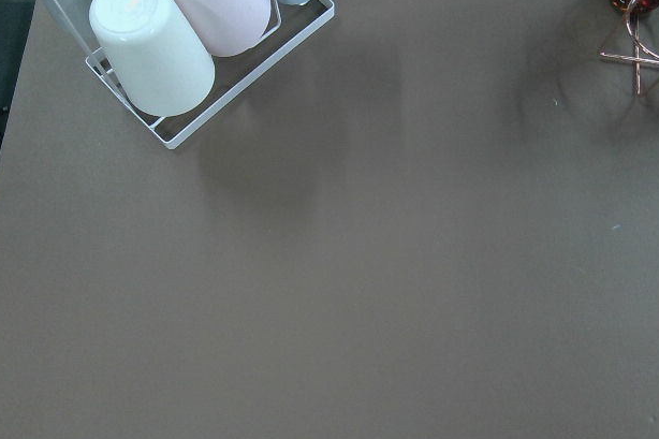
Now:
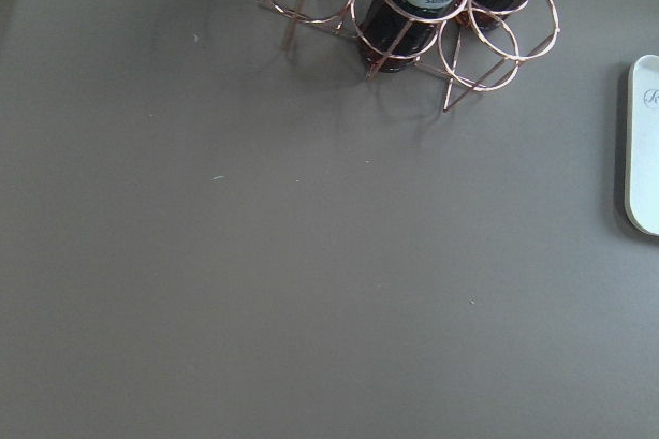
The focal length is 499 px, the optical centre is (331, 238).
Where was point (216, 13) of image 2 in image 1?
[565, 76]
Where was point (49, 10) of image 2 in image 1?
[429, 106]
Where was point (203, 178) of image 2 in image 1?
[602, 229]
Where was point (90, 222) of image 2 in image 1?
[517, 287]
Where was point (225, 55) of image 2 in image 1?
[586, 111]
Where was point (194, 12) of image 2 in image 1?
[547, 79]
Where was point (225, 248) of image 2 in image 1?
[644, 293]
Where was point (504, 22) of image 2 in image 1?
out of view
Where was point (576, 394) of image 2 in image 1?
out of view
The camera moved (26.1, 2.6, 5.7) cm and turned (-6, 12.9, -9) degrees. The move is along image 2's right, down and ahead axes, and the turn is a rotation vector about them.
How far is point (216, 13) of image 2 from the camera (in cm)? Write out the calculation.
Same point in image 1: (565, 76)
Lens distortion: small
With the camera's turn undone = (565, 76) rotated by (6, -12.9, 9) degrees = (470, 61)
Disparity in x = 470 − 216 = 254 px
Pixels from centre = 470 − 331 = 139 px
Depth = (focal length × move right − pixels from centre × move ahead) ÷ disparity = (499 × 26.1 − 139 × 5.7) ÷ 254 = (13023.9 − 792.3) ÷ 254 = 12231.6 ÷ 254 = 48.2 cm
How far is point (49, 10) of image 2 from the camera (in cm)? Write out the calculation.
Same point in image 1: (429, 106)
Lens distortion: small
With the camera's turn undone = (429, 106) rotated by (6, -12.9, 9) degrees = (341, 61)
Disparity in x = 341 − 49 = 292 px
Pixels from centre = 341 − 331 = 10 px
Depth = (focal length × move right − pixels from centre × move ahead) ÷ disparity = (499 × 26.1 − 10 × 5.7) ÷ 292 = (13023.9 − 57) ÷ 292 = 12966.9 ÷ 292 = 44.4 cm
